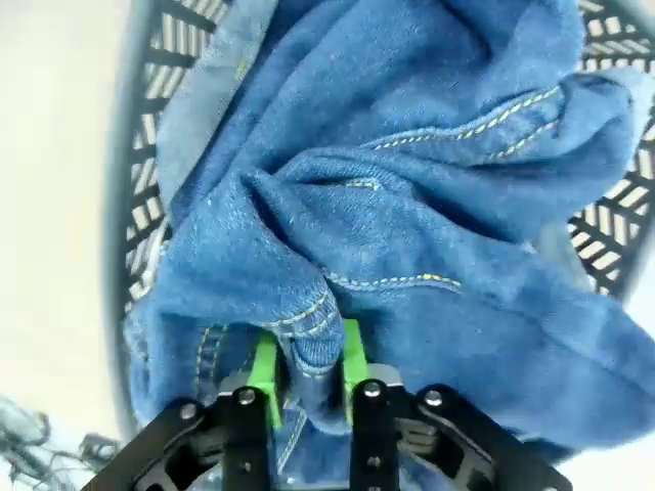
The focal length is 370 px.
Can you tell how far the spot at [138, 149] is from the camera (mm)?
roughly 114 mm
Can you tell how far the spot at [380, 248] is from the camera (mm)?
roughly 117 mm
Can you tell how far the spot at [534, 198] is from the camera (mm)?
roughly 120 mm
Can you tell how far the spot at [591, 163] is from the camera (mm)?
roughly 116 mm
